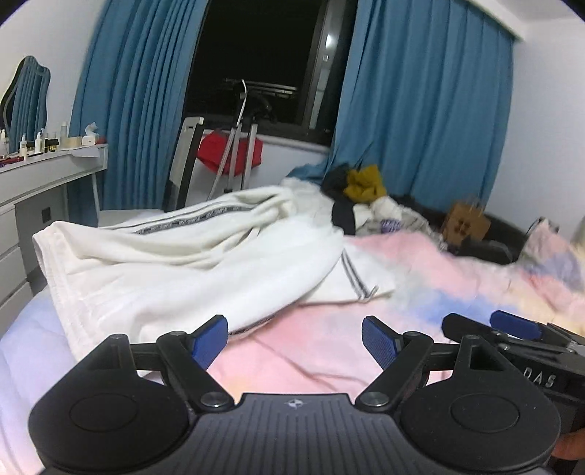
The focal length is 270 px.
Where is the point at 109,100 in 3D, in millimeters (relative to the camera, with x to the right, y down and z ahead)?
(-1370, -1132, 1436)

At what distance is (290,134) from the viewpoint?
5.800ft

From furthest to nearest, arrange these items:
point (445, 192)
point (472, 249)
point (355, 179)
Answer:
point (445, 192) → point (355, 179) → point (472, 249)

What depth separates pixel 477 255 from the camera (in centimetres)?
119.7

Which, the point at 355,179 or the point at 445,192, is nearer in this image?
the point at 355,179

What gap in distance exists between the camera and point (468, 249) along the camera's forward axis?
119.3 cm

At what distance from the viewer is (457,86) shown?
1.545 meters

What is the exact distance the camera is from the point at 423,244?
0.798m

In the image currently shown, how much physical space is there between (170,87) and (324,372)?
1.881 m

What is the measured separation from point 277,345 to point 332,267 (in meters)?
0.196

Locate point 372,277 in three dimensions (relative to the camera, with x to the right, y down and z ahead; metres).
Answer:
(0.148, 0.046, 0.522)

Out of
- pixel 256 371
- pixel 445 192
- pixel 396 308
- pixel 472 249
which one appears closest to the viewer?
pixel 256 371

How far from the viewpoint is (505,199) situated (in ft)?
5.705

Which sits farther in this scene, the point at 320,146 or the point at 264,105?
the point at 320,146

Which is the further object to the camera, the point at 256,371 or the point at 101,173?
the point at 101,173

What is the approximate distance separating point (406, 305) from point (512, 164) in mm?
2063

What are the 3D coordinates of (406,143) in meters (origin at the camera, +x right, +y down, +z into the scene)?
(0.778, -0.779, 1.724)

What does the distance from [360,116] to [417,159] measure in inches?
21.07

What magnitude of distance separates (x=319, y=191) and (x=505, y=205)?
5.192 feet

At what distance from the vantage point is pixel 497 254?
1.188 meters

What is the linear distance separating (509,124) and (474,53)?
67.7cm

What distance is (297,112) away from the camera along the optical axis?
1821 millimetres

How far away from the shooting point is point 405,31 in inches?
53.84
